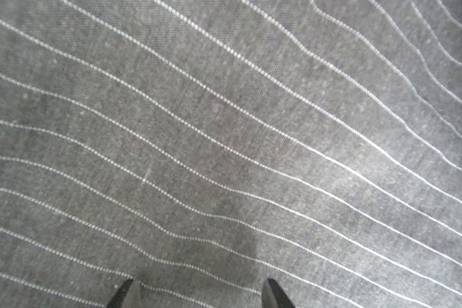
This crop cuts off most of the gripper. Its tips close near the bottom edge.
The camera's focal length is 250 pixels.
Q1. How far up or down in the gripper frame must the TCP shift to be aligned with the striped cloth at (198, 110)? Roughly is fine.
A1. 6 centimetres up

